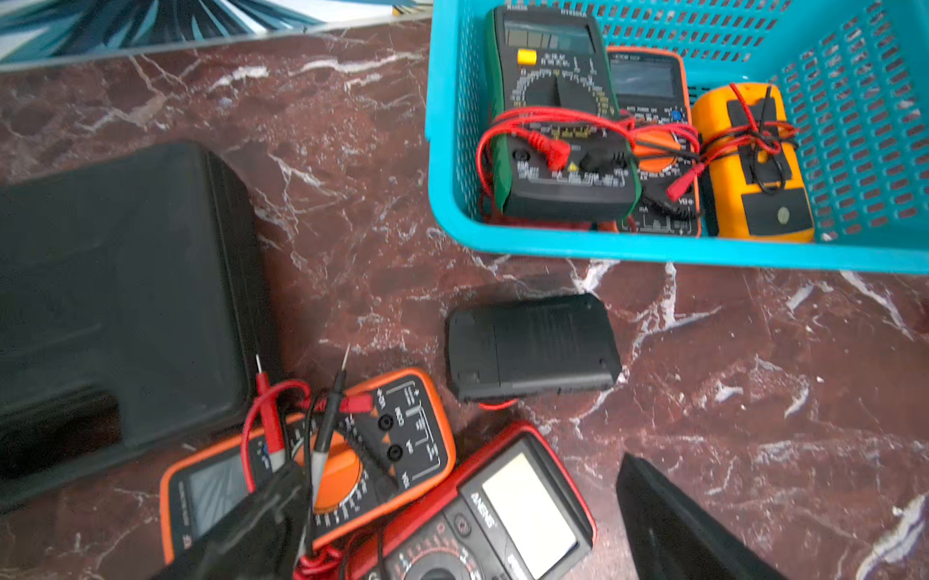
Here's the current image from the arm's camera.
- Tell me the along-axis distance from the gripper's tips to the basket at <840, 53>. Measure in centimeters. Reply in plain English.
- Looking down the gripper's axis, the fingertips are behind the basket at <840, 53> by 26.2 cm.
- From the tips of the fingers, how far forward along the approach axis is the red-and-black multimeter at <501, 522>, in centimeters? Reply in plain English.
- Along where the gripper points, the separation between its tips and the red-and-black multimeter at <501, 522> is 6.1 cm.
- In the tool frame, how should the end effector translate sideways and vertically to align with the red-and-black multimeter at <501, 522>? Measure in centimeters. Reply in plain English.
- To line the gripper up with the red-and-black multimeter at <501, 522> in its own frame, it should move 2.4 cm to the right and 13.4 cm down.
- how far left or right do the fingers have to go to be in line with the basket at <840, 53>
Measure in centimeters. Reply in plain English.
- The left-right offset of the basket at <840, 53> with respect to the end effector is 31.5 cm to the right.
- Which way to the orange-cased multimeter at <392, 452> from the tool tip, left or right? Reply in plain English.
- Compared with the jaws, the orange-cased multimeter at <392, 452> is off to the left.
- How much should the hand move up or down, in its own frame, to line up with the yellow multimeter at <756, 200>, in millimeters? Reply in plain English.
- The up/down offset of the yellow multimeter at <756, 200> from the tool axis, in the gripper frame, is 28 mm up.
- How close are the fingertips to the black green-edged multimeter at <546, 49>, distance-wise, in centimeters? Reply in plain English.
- The straight-line distance between the gripper tips and the black green-edged multimeter at <546, 49> is 24.4 cm.
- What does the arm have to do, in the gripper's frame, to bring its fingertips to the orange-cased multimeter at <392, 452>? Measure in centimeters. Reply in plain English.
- In the end effector's own frame, reaching the orange-cased multimeter at <392, 452> takes a move of 4.7 cm to the left, 9.9 cm down and 8.4 cm forward.
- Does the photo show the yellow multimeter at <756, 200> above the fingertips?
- Yes.
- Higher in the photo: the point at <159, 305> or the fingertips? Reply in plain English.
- The point at <159, 305> is higher in the photo.
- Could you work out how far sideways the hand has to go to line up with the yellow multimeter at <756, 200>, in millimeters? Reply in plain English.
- The lateral shift required before the jaws line up with the yellow multimeter at <756, 200> is 240 mm to the right.
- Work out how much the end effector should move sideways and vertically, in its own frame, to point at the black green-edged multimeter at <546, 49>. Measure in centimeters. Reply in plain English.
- The in-plane displacement from the gripper axis to the black green-edged multimeter at <546, 49> amounts to 5.6 cm to the right and 12.4 cm up.
